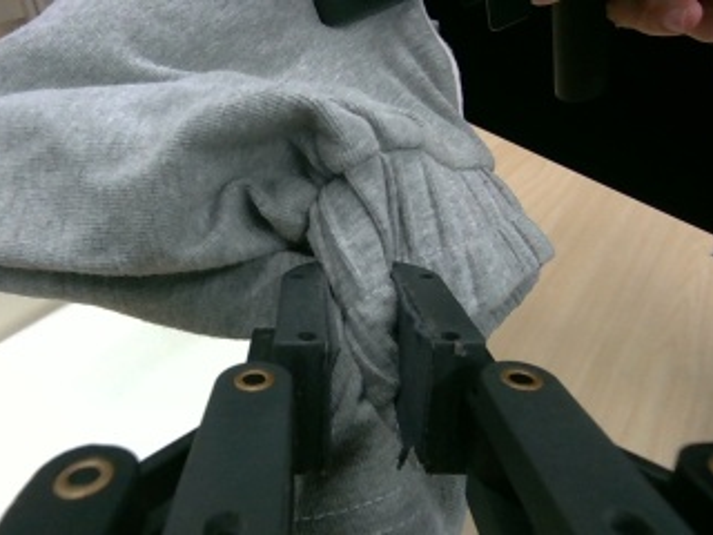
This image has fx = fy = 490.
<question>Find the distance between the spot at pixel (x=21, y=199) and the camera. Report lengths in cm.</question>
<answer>~9.7 cm</answer>
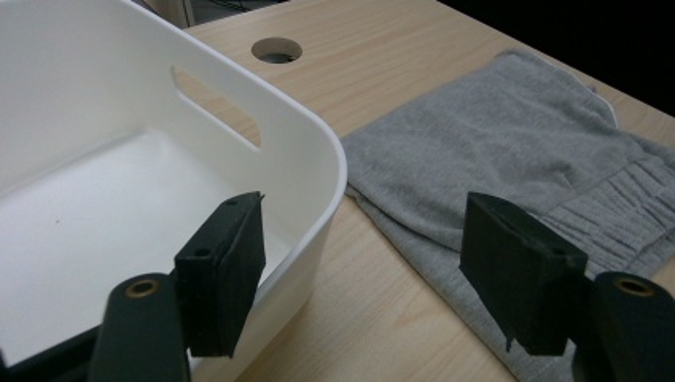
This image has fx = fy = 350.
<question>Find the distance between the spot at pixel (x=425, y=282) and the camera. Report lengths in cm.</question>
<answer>~20.3 cm</answer>
